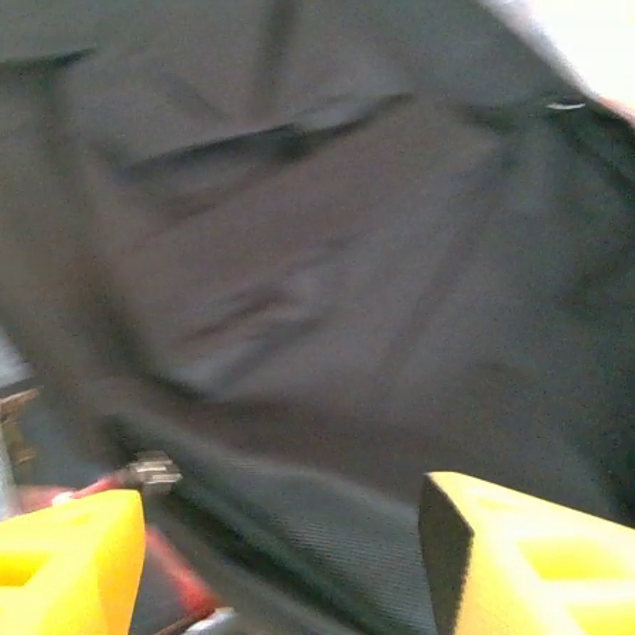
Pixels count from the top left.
Query: In this image, how far are the gripper's fingertips from the bag near (302, 238)?
Result: 15.1 centimeters
